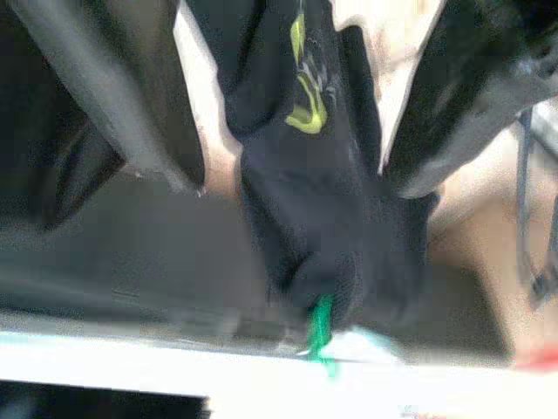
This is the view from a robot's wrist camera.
Guess how far the surface at (506, 43) is from the lens. Reply in plain English. Answer: Looks like 2.8 inches.
Okay, the surface at (45, 357) versus the surface at (513, 103): which one's closer to the camera? Reply in plain English. Answer: The surface at (513, 103), by the look of it.
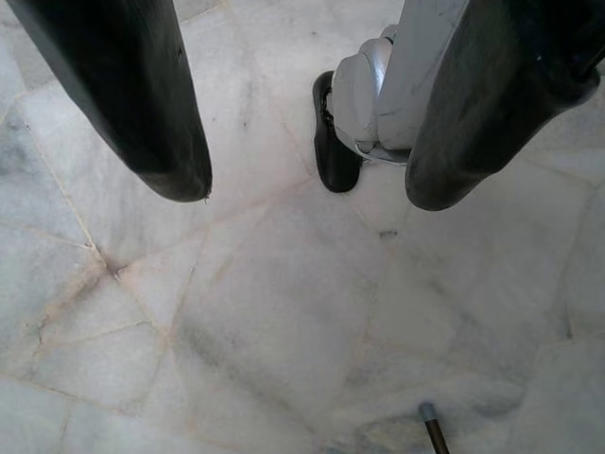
Guess how far the surface at (65, 163) is from the lens. Reply in plain English. Answer: Looks like 23.6 inches.
